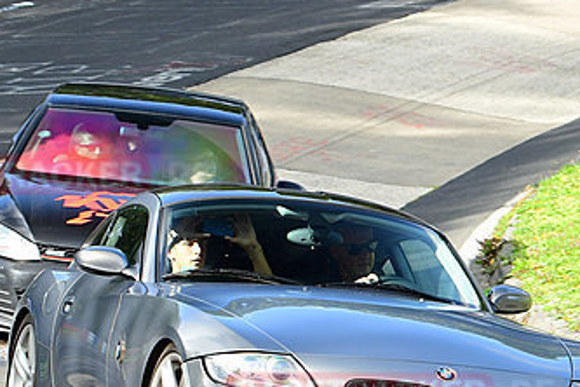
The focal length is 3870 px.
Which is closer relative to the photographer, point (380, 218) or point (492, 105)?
point (380, 218)

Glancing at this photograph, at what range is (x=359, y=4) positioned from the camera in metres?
50.7

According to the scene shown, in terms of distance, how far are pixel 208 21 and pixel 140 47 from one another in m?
2.81

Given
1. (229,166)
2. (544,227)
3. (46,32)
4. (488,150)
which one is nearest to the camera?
(229,166)

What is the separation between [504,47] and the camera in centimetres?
4611

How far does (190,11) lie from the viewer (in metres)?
49.8

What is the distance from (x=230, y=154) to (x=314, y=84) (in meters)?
17.0

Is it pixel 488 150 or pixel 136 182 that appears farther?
pixel 488 150

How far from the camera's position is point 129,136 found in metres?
26.6

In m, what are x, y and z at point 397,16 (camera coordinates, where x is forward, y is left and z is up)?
(49.21, -1.37, 2.25)

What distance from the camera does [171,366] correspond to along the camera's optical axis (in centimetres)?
1548

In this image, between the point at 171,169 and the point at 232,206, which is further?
the point at 171,169

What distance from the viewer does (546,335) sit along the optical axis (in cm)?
1688

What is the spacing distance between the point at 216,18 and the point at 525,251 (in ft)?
64.3

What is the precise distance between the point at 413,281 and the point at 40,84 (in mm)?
25426

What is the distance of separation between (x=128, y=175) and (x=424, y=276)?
8539 millimetres

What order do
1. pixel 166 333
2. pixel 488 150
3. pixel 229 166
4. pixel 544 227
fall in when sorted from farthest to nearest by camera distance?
pixel 488 150 → pixel 544 227 → pixel 229 166 → pixel 166 333

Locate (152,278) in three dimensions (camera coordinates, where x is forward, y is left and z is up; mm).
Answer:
(16959, 602, -370)

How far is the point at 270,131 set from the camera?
39650 mm

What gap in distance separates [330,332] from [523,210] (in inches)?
686

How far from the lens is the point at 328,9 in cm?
5021

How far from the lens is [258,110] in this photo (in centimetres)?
4081

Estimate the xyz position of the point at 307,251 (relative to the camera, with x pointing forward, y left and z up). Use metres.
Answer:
(17.44, -0.08, -0.26)
